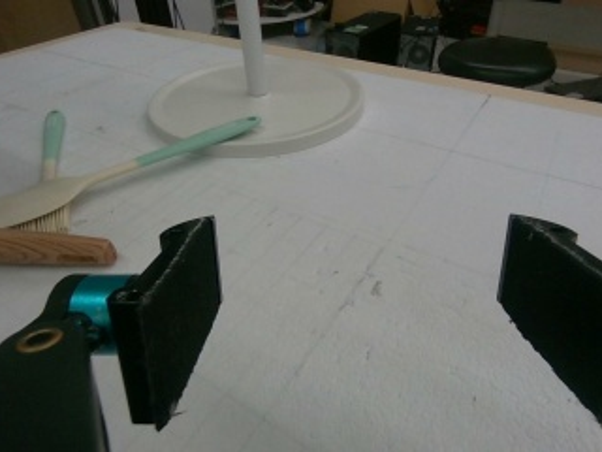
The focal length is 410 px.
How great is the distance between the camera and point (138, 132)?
1.224 ft

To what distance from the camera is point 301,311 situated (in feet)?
0.69

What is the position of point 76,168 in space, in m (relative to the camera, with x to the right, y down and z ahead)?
(-0.178, -0.045, 0.330)

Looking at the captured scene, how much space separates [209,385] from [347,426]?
6.2cm

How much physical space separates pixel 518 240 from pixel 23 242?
0.25 meters

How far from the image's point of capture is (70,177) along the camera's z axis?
0.30 meters

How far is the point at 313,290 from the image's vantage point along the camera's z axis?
220 millimetres

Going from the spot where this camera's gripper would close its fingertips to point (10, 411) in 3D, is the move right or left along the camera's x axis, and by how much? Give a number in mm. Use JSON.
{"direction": "left", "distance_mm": 48}

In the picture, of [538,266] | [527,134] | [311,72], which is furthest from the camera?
[311,72]

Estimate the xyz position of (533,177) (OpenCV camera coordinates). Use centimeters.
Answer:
(17.1, -3.5, 29.2)

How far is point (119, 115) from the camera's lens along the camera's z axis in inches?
15.87

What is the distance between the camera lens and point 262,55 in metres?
0.38

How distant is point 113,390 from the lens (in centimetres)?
18.3

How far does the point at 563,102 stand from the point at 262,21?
8.765 ft

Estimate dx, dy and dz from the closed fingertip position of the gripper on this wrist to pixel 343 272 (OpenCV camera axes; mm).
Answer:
(10, 20, 119)

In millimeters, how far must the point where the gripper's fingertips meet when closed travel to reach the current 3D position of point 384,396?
93

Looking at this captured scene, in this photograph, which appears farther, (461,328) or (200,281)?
(461,328)

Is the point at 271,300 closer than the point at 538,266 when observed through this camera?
No

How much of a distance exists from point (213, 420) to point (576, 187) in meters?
0.28

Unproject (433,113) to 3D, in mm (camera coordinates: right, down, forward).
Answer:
(125, -106, 379)

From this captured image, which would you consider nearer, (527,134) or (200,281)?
(200,281)

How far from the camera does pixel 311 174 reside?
30.9cm

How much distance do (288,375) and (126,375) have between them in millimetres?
125

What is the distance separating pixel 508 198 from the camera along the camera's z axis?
275 mm

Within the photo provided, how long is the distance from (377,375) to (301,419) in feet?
0.12

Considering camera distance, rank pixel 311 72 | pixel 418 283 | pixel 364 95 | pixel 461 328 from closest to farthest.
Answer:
1. pixel 461 328
2. pixel 418 283
3. pixel 364 95
4. pixel 311 72

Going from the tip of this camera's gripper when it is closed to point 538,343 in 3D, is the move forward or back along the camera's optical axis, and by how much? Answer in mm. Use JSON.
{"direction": "back", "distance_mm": 26}
